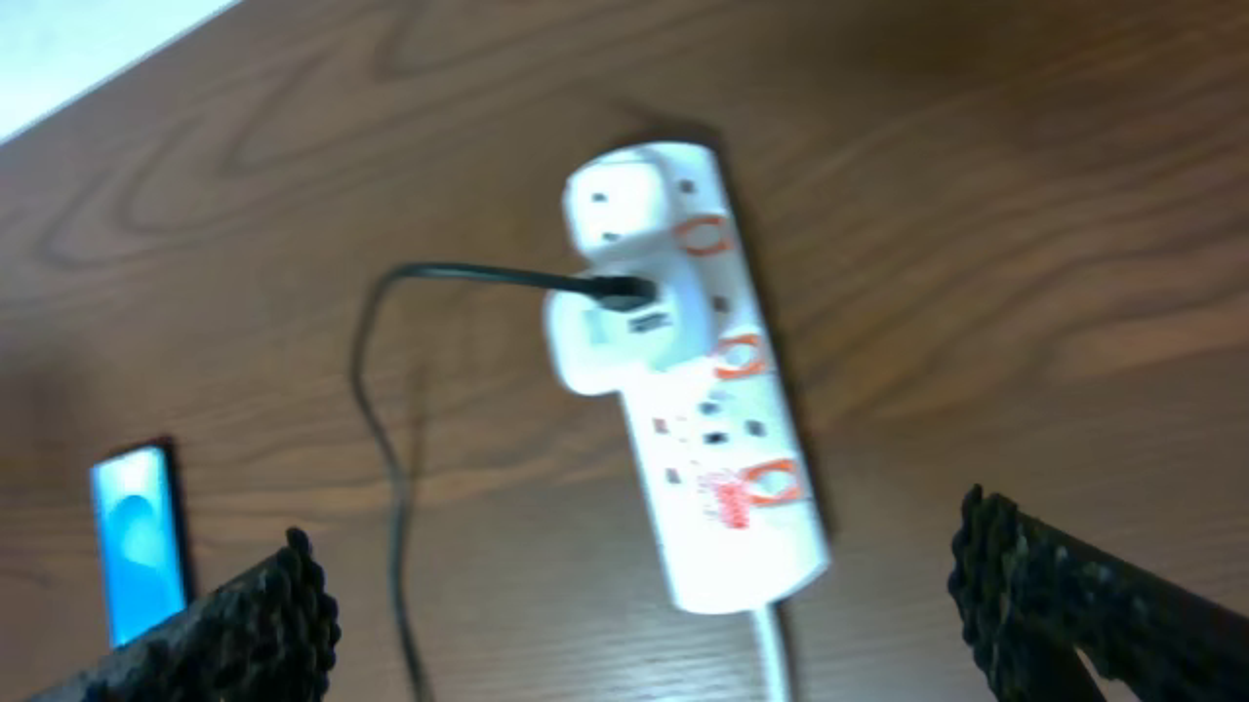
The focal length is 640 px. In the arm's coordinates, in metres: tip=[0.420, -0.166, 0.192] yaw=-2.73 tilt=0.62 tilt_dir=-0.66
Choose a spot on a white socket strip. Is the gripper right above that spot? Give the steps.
White socket strip: pixel (730, 500)
Spot straight below the gripper: (761, 476)
Gap right in the picture ~ -0.012 m
Gap up in the picture ~ -0.010 m
Picture right, in the arm's axes = (cos(yaw), sin(yaw)) = (cos(-2.73), sin(-2.73)) = (-0.916, -0.400)
Picture up, in the arm's axes = (-sin(yaw), cos(yaw)) = (0.400, -0.916)
Move = gap right * picture right + gap up * picture up = -0.012 * (-0.916, -0.400) + (-0.010) * (0.400, -0.916) = (0.007, 0.014) m
Target = tip + move = (0.420, -0.166) + (0.007, 0.014) = (0.427, -0.152) m
Distance to move = sqrt(0.007**2 + 0.014**2) = 0.016 m
Lined up (within 0.02 m)? 0.016 < 0.02, so yes
